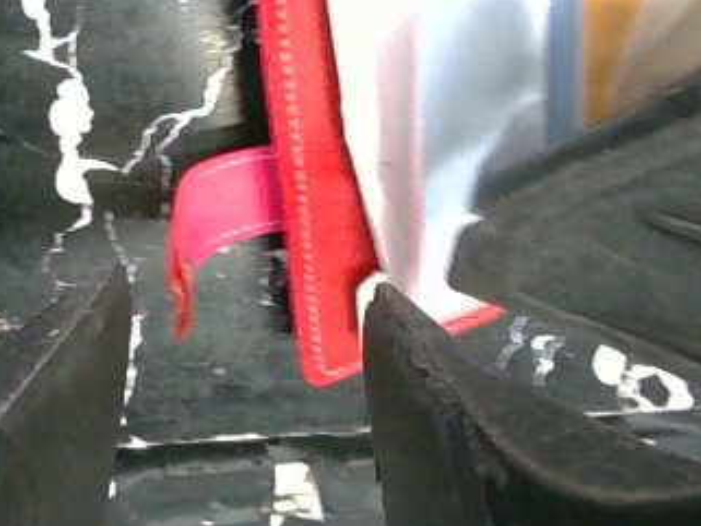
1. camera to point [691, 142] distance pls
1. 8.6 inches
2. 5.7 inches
2.
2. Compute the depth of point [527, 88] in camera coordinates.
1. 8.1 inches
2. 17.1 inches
1.
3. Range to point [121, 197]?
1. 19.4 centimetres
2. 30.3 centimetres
1.
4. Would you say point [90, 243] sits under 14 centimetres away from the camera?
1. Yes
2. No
2.
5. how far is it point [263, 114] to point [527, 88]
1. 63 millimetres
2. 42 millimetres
1.
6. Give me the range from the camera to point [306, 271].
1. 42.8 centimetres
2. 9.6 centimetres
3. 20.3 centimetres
3.
